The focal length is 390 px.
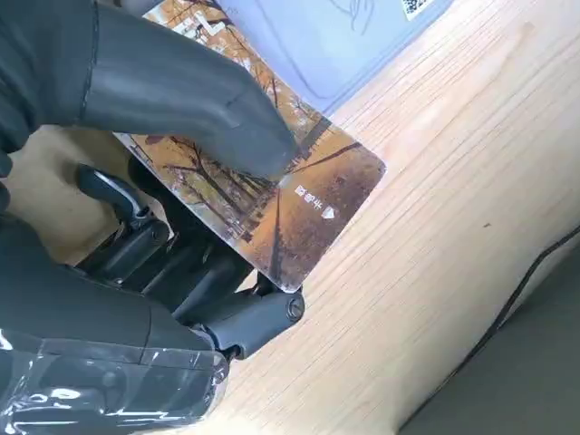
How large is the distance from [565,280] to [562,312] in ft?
0.12

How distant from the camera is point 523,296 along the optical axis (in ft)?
1.15

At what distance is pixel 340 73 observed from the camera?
0.16 metres

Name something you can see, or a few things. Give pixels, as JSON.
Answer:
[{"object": "card", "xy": [291, 204]}]

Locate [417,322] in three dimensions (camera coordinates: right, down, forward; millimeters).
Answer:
(93, 77, 288)

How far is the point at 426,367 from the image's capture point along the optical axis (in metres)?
0.32

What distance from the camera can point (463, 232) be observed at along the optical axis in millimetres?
278

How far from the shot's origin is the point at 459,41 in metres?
0.21

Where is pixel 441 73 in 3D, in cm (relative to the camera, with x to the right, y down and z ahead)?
(8.3, -7.9, 21.7)

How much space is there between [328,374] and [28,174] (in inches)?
8.08

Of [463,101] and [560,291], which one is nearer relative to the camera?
[463,101]

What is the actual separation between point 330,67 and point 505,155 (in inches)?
6.92

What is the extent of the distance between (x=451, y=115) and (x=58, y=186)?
209mm

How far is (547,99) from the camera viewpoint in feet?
0.90

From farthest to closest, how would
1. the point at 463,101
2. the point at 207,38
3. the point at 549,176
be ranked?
the point at 549,176
the point at 463,101
the point at 207,38

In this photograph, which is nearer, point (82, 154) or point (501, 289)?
point (82, 154)

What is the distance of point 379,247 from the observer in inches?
9.40

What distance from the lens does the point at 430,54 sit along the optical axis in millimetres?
208
